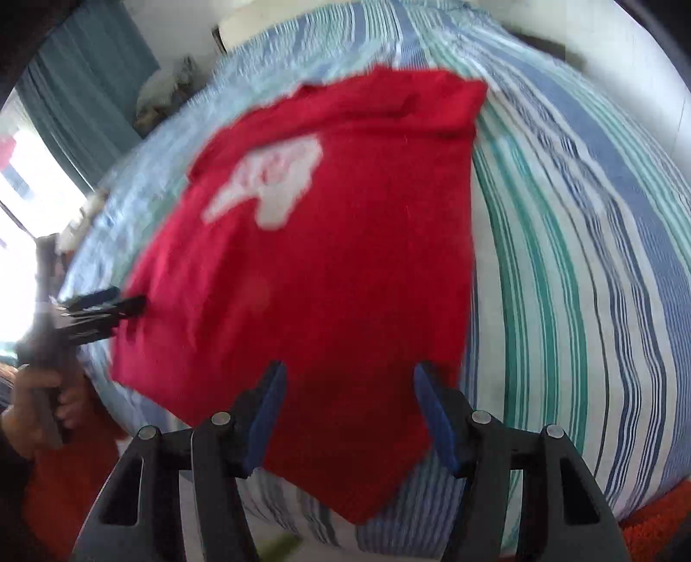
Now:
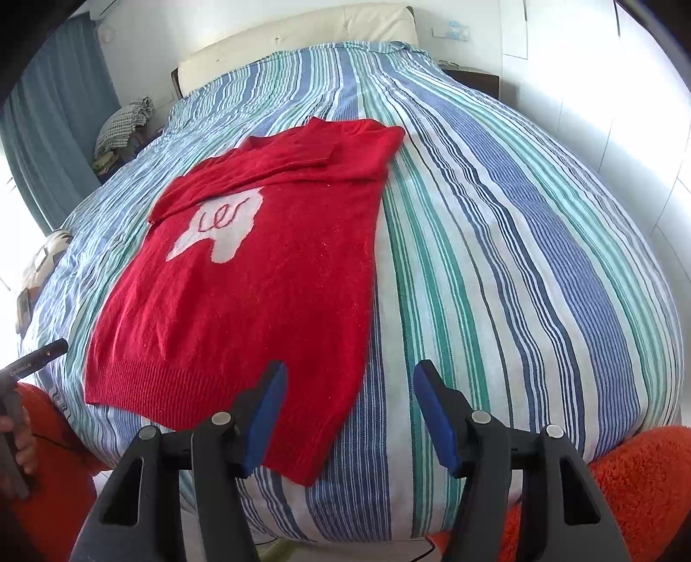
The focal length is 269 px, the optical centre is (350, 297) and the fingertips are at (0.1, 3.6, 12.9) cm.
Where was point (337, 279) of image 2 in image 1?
[422, 258]
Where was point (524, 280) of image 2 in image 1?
[633, 295]
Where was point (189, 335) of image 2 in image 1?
[228, 317]
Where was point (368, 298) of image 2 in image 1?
[464, 292]
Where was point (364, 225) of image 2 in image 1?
[454, 192]
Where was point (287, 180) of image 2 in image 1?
[352, 130]
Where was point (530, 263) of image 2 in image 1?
[638, 273]
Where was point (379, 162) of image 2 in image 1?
[466, 115]
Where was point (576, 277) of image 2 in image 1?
[678, 301]
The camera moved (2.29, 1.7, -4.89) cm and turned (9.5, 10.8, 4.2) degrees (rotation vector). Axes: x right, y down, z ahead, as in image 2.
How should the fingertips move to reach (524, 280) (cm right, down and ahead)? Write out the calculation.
In image 1: (633, 295)
Lens distortion: too large to triangulate
Depth by eye ≈ 17.4 cm
Right of the camera ≈ 13.3 cm
Down from the camera ≈ -1.3 cm
From the fingertips = (right, down, depth) - fingertips = (13.3, -1.3, 17.4) - (0.1, 3.6, 12.9) = (13.2, -4.9, 4.5) cm
Between the fingers? no
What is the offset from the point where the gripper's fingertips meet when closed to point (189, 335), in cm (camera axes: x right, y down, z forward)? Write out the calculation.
In image 1: (228, 317)
Lens distortion: large, but it has little effect on this depth
Without the rotation = (228, 317) rotated by (-9.5, -10.8, -4.2) degrees = (159, 380)
Shift in y = 380 - 335 = 45 px
Pixels from centre = 380 - 297 = 83 px
Depth = (focal length × move down - pixels from centre × move ahead) / shift = (269 × 1.7 - 83 × (-4.89)) / 45 = (457.3 - (-405.87)) / 45 = 863.17 / 45 = 19.2 cm
Right of the camera ≈ -13.4 cm
Down from the camera ≈ 3.2 cm
From the fingertips = (right, down, depth) - fingertips = (-13.4, 3.2, 19.2) - (0.1, 3.6, 12.9) = (-13.5, -0.4, 6.3) cm
Between the fingers? no
